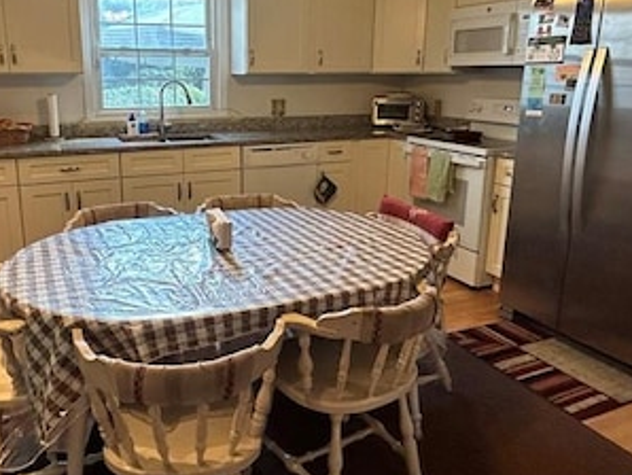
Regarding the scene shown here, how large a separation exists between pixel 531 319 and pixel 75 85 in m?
3.41

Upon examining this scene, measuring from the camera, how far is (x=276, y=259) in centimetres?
211

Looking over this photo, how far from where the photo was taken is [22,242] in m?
3.49

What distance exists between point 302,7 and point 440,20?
42.2 inches

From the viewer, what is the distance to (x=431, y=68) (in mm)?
4552

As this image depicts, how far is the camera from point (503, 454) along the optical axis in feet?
7.86

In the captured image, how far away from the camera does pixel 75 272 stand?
6.14 feet

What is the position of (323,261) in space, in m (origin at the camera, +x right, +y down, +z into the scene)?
(0.01, 0.08, 2.11)

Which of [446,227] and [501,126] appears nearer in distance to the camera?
[446,227]

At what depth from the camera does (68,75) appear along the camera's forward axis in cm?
388

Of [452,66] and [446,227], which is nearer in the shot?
[446,227]

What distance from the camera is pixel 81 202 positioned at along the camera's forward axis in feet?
11.8

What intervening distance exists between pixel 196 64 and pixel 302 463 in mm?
3337

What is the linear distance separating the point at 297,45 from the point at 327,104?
27.7 inches

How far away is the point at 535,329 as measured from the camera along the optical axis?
3444mm

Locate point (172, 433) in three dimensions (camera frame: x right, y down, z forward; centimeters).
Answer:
(-42, 56, 164)

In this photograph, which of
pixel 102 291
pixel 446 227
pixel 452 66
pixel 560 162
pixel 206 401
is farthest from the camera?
pixel 452 66

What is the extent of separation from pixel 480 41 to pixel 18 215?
3.38 meters

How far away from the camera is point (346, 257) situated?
2157mm

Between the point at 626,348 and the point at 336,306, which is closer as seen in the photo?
the point at 336,306

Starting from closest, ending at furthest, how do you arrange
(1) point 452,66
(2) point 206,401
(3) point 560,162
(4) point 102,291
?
(2) point 206,401 < (4) point 102,291 < (3) point 560,162 < (1) point 452,66

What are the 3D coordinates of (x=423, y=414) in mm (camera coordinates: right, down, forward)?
(437, 755, 2617)

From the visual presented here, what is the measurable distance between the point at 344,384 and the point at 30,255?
122 cm
